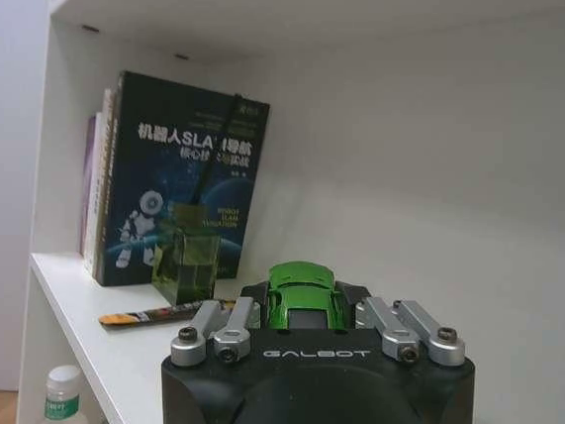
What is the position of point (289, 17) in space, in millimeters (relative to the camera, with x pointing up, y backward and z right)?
(193, -378, 7)

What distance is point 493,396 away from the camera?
307mm

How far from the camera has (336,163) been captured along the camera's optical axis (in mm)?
437

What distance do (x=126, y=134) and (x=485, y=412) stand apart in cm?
45.2

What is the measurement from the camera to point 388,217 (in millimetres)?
384

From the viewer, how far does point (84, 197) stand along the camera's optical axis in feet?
1.880

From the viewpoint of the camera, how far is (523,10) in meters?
0.285

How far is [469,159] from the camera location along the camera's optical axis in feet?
1.062

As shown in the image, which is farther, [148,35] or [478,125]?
[148,35]

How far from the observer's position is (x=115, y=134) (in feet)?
1.472

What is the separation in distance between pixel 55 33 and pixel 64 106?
0.319ft

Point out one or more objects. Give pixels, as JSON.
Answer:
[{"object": "tiny green toy car", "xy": [302, 296]}]

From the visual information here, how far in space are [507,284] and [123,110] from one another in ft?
1.392

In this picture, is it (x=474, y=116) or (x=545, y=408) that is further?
(x=474, y=116)

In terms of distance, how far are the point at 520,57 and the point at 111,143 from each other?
1.386 feet

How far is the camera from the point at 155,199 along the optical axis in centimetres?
48.6

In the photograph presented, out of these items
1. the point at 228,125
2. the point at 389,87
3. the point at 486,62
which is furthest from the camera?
the point at 228,125

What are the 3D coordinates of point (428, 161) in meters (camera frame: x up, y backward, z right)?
(0.046, -0.352, 0.134)
